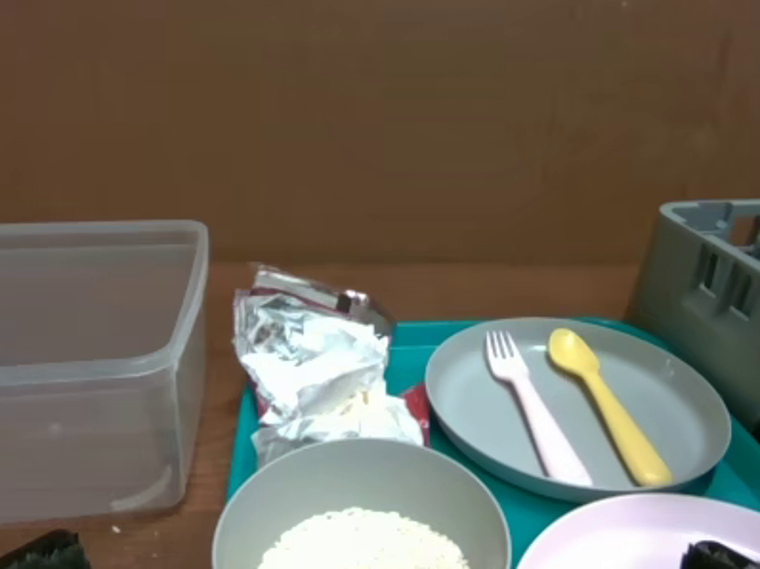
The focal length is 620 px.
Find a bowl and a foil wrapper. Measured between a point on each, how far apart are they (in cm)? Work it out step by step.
Bowl: pixel (369, 474), depth ≈ 30.3 cm
Foil wrapper: pixel (314, 333), depth ≈ 38.7 cm
Difference across the image ≈ 8.0 cm
Depth difference = 38.7 - 30.3 = 8.4 cm
Total distance = sqrt(difference across the image^2 + depth difference^2) = sqrt(8.0^2 + 8.4^2) = 11.6 cm
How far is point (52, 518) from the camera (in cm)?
31.3
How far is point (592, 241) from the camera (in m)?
0.626
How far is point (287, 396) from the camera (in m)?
0.349
